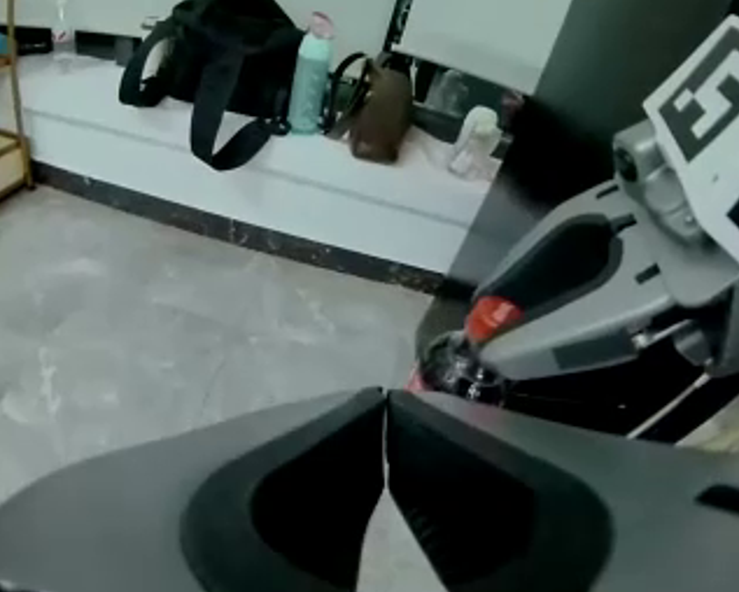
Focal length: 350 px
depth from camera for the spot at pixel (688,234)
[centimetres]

It's 10.9 centimetres away.

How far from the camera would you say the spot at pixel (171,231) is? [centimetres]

Close to 100.9 centimetres.

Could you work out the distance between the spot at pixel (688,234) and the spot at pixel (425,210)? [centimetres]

I'd say 79.8 centimetres.

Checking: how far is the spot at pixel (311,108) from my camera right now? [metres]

0.757 metres or so.

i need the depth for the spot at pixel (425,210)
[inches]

34.7 inches or so.

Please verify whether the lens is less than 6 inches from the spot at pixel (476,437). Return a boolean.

true

